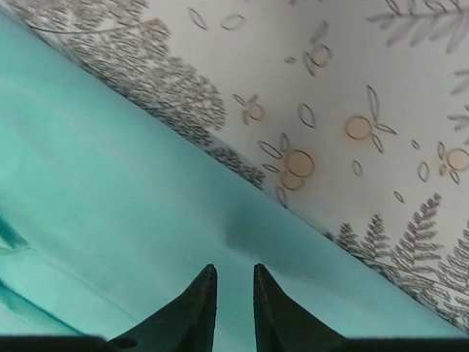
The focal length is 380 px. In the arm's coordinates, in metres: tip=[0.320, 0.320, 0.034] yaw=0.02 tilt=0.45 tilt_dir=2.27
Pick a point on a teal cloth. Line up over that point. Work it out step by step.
Teal cloth: pixel (85, 212)
Where the gripper would land: (244, 250)
Gap right in the picture ~ -0.076 m
Gap up in the picture ~ 0.008 m
Picture right, in the arm's axes = (cos(yaw), sin(yaw)) = (cos(0.02), sin(0.02)) = (1.000, 0.020)
Picture up, in the arm's axes = (-sin(yaw), cos(yaw)) = (-0.020, 1.000)
Move = gap right * picture right + gap up * picture up = -0.076 * (1.000, 0.020) + 0.008 * (-0.020, 1.000) = (-0.076, 0.006) m
New position = tip + move = (0.320, 0.320) + (-0.076, 0.006) = (0.244, 0.326) m
Distance to move = sqrt((-0.076)**2 + 0.006**2) = 0.076 m
Lined up before moving (within 0.02 m)? 0.076 >= 0.02, so no
